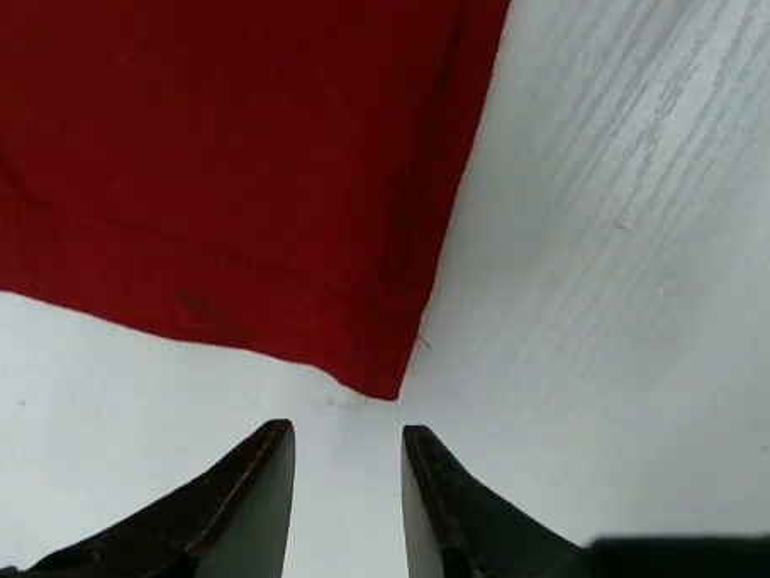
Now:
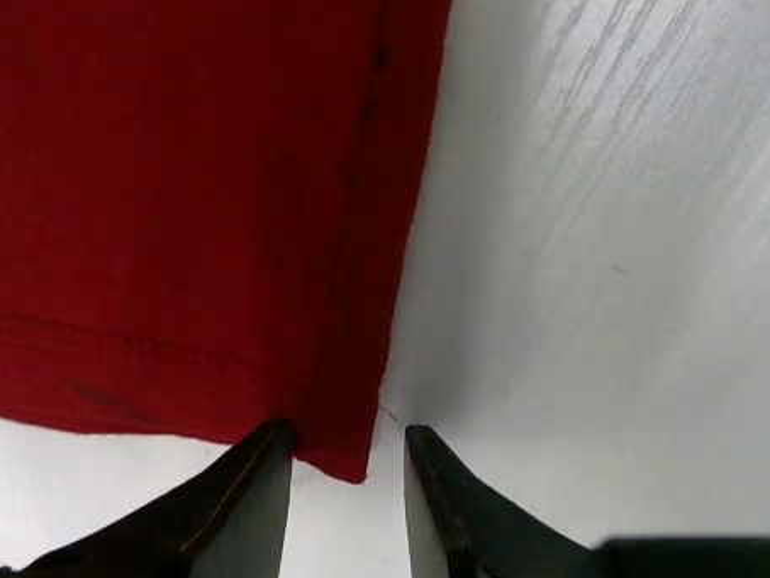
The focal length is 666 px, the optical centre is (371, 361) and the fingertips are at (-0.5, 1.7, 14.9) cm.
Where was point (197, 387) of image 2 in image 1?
[277, 303]
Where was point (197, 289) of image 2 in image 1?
[292, 216]
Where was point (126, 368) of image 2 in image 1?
[224, 282]
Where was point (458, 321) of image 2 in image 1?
[489, 260]
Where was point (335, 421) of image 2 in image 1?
[380, 341]
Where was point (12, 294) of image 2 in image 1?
[149, 210]
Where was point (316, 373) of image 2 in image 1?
[371, 297]
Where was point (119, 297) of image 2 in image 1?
[230, 219]
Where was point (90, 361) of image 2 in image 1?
[197, 274]
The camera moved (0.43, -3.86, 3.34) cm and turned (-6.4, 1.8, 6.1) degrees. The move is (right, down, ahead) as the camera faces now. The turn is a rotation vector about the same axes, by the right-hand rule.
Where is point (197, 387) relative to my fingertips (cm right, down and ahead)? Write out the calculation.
Match in image 1: (277, 303)
Lens distortion: small
Corrected for the turn = (277, 303) rotated by (6.4, -1.8, -6.1) degrees = (244, 238)
Parallax in y = 238 - 387 = -149 px
Pixels from centre = 238 - 361 = -123 px
Depth = (focal length × move down - pixels from centre × move ahead) / parallax = (666 × (-3.86) - (-123) × 3.34) / (-149) = (-2570.76 - (-410.82)) / (-149) = -2159.94 / (-149) = 14.5 cm
Right of the camera = (x - centre x) × depth / focal length = (197 - 371) × 14.5 / 666 = -3.8 cm
Down from the camera = (y - centre y) × depth / focal length = (387 - 361) × 14.5 / 666 = 0.6 cm
From the fingertips = (right, down, depth) - fingertips = (-3.8, 0.6, 14.5) - (-0.5, 1.7, 14.9) = (-3.3, -1.1, -0.4) cm
Would the fingertips close on that exact spot? maybe
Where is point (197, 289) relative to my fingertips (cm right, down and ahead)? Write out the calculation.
Match in image 1: (292, 216)
Lens distortion: small
Corrected for the turn = (292, 216) rotated by (6.4, -1.8, -6.1) degrees = (248, 146)
Parallax in y = 146 - 289 = -143 px
Pixels from centre = 146 - 361 = -215 px
Depth = (focal length × move down - pixels from centre × move ahead) / parallax = (666 × (-3.86) - (-215) × 3.34) / (-143) = (-2570.76 - (-718.1)) / (-143) = -1852.66 / (-143) = 13.0 cm
Right of the camera = (x - centre x) × depth / focal length = (197 - 371) × 13.0 / 666 = -3.4 cm
Down from the camera = (y - centre y) × depth / focal length = (289 - 361) × 13.0 / 666 = -1.4 cm
From the fingertips = (right, down, depth) - fingertips = (-3.4, -1.4, 13.0) - (-0.5, 1.7, 14.9) = (-2.9, -3.1, -1.9) cm
Would the fingertips close on that exact spot? no
